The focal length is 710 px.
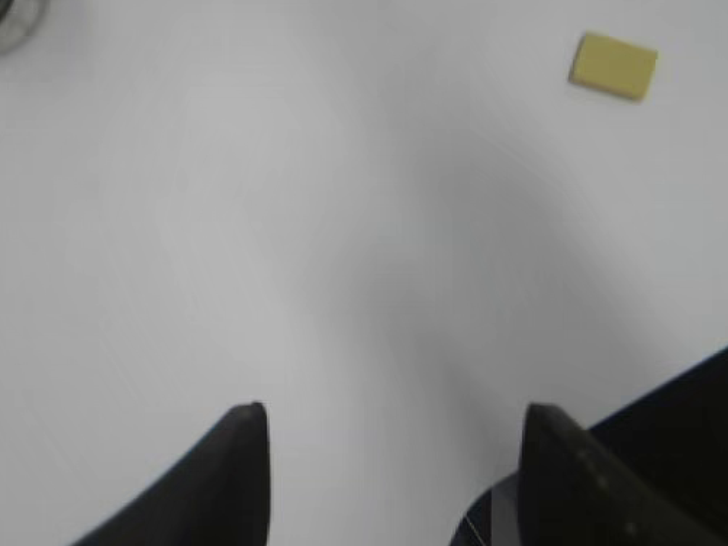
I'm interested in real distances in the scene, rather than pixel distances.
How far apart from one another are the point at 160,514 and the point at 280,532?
257mm

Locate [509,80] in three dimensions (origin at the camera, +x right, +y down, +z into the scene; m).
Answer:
(0.063, -0.084, 0.309)

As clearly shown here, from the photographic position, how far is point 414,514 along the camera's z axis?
0.322 meters

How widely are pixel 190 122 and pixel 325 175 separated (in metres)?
0.064

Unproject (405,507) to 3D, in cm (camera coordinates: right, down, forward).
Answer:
(1.9, 10.5, 32.2)

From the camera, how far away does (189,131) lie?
1.038 ft

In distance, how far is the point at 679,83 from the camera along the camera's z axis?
0.306m

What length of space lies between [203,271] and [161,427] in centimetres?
7.3

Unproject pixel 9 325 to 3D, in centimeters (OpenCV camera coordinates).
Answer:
(-15.8, 2.3, 32.4)

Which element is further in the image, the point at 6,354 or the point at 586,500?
the point at 6,354

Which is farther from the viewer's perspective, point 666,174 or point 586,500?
point 666,174

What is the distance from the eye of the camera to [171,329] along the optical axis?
0.321 m

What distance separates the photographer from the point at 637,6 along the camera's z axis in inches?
12.00

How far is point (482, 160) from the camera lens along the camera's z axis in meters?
0.312

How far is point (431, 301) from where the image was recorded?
316 millimetres

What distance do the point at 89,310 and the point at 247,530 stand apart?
243 millimetres

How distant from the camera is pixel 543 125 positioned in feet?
1.015

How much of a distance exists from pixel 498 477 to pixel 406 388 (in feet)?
0.186

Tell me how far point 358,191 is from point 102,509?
0.603 ft

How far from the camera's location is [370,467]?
12.65 inches

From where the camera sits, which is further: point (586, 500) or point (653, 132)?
point (653, 132)
